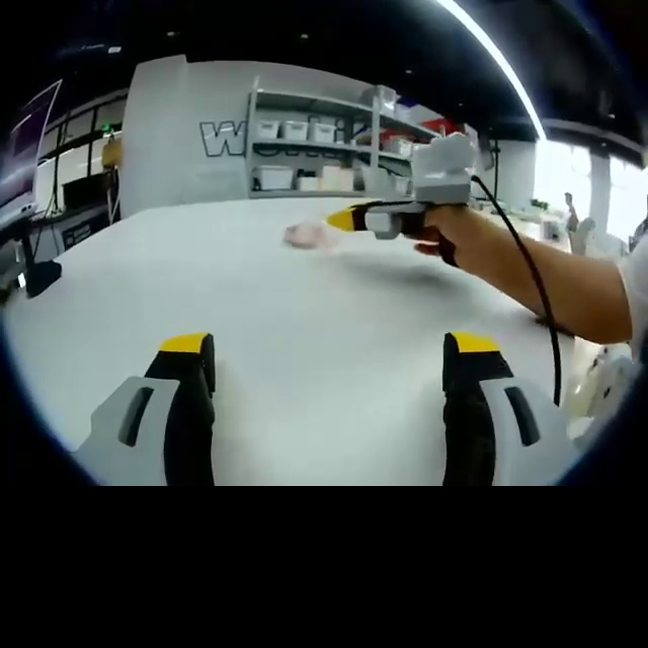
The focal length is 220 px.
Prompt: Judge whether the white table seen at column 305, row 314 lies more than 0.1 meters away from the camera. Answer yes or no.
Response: Yes

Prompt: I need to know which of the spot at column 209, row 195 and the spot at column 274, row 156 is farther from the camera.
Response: The spot at column 274, row 156 lies farther out.

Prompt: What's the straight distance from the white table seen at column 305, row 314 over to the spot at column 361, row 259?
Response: Around 0.15 meters, point to point.

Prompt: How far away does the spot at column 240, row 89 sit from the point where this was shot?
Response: The camera is 2.09 meters from the spot at column 240, row 89.

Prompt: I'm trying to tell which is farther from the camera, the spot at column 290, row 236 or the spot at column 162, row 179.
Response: Probably the spot at column 162, row 179.

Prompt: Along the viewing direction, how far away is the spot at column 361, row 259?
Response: It's roughly 0.31 meters from the lens.

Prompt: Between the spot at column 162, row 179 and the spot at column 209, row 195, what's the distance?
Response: Somewhere around 1.51 meters.

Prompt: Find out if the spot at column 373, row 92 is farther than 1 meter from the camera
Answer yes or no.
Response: Yes

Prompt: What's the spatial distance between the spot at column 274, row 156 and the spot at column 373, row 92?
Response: About 1.72 meters, straight-line.

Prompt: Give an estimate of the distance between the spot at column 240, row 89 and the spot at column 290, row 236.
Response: They're about 2.82 meters apart.

